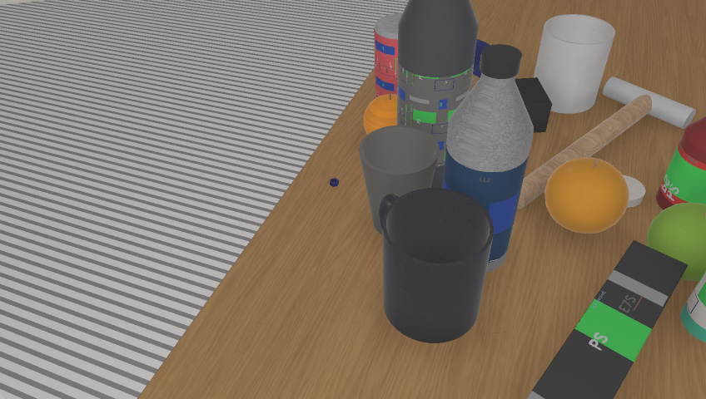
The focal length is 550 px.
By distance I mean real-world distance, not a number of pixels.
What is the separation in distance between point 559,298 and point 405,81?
0.831ft

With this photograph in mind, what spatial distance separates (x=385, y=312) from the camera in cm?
50.6

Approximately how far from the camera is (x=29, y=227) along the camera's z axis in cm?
156.9

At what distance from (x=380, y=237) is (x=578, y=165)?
210mm

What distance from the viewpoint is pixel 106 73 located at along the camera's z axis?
2204 millimetres

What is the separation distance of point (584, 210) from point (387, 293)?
0.21m

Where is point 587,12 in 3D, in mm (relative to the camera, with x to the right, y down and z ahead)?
(402, -321, 946)

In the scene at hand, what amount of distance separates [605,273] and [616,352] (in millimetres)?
125

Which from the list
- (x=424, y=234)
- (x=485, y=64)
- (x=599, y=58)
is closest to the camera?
(x=485, y=64)

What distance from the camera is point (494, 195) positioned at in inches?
18.42

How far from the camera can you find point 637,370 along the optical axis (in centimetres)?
45.7

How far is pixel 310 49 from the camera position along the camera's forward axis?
2.28 meters

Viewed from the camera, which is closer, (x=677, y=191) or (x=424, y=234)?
(x=424, y=234)

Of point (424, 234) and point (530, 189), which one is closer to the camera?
point (424, 234)

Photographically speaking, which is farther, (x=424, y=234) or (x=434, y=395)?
(x=424, y=234)

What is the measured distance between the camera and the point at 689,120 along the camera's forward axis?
69.2cm

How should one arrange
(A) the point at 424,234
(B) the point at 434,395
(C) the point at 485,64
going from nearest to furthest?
1. (C) the point at 485,64
2. (B) the point at 434,395
3. (A) the point at 424,234

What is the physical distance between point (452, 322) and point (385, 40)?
0.36m

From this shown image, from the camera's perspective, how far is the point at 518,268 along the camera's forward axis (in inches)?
21.29

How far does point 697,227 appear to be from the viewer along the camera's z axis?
483 mm

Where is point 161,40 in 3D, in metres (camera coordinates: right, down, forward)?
(-0.831, -0.694, 2.399)

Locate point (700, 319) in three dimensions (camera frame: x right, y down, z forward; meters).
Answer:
(0.293, 0.101, 0.465)

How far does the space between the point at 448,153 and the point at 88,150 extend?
166.3 cm
